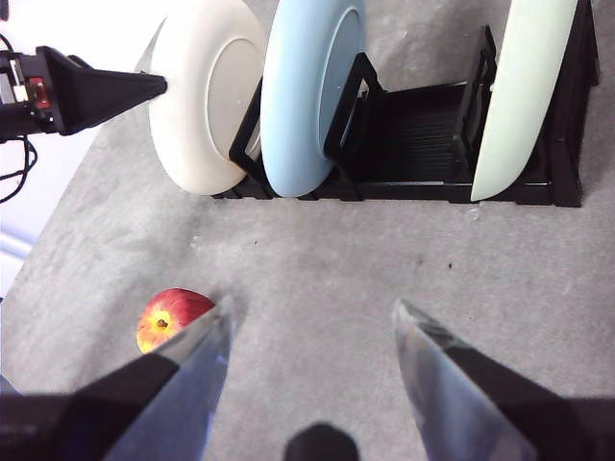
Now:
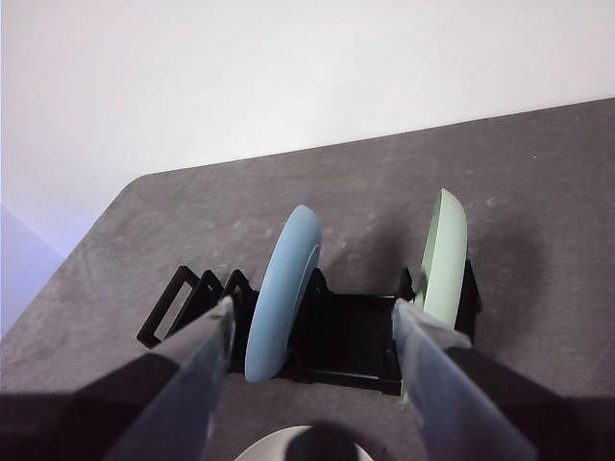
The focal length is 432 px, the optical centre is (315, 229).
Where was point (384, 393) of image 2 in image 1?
[452, 202]
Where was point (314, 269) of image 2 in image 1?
[357, 53]
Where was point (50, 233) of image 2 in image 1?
hidden
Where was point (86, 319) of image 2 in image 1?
[133, 162]
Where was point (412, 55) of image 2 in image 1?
out of view
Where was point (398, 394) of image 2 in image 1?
[468, 201]
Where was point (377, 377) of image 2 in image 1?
[442, 182]
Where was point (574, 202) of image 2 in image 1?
out of view
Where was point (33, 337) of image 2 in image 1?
[89, 185]
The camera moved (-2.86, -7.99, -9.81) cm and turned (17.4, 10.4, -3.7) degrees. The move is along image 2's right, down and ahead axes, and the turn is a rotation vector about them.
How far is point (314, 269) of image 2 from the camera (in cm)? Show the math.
Same point in image 1: (357, 53)
Lens distortion: small
With the camera's turn undone = (357, 53) rotated by (-17.4, -10.4, 3.7) degrees = (284, 194)
Parallax in y = 194 − 269 = -75 px
Pixels from centre = 194 − 229 = -35 px
Depth = (focal length × move down − pixels from centre × move ahead) ÷ parallax = (432 × (-7.99) − (-35) × (-9.81)) ÷ (-75) = (-3451.68 − 343.35) ÷ (-75) = -3795.03 ÷ (-75) = 50.6 cm
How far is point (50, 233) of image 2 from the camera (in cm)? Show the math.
Same point in image 1: hidden, so can't triangulate
Estimated depth ≈ 141.4 cm
